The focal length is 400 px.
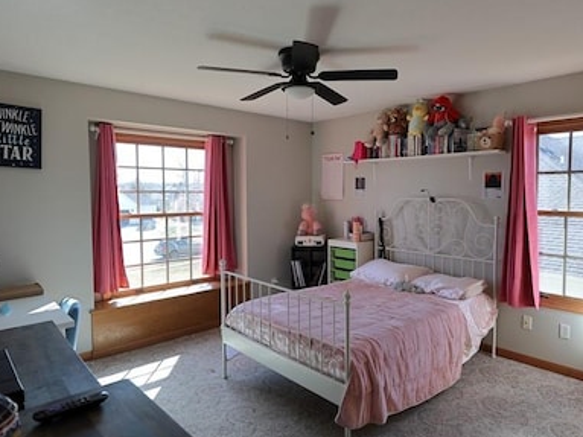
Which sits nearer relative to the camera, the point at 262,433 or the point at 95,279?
the point at 262,433

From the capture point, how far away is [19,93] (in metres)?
3.35

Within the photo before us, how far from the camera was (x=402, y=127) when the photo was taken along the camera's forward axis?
4.01 metres

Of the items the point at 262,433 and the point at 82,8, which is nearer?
the point at 82,8

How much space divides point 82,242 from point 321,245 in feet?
8.03

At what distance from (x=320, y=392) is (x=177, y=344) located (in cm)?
209

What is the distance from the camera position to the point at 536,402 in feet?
8.94

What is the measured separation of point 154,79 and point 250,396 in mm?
2597

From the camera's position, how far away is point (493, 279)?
3.44m

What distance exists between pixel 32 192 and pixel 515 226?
3961mm

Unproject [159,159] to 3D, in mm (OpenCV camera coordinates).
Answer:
(-1366, -629, 4396)

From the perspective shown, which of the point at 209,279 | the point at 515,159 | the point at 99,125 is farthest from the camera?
the point at 209,279

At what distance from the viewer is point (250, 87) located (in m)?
3.57

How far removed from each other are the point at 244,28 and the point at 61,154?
216 centimetres

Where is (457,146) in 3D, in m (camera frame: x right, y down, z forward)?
(1.52, -0.65, 3.51)

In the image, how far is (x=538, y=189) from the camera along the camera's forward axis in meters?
3.25

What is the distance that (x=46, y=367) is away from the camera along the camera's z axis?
5.65ft

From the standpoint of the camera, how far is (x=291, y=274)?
199 inches

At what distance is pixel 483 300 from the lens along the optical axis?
3301 millimetres

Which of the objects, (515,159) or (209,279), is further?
(209,279)

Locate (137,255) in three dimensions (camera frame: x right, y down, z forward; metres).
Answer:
(-1.54, 0.37, 4.31)

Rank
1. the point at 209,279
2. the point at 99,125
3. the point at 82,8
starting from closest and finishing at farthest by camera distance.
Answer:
the point at 82,8 < the point at 99,125 < the point at 209,279

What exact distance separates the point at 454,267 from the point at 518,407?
1.36m
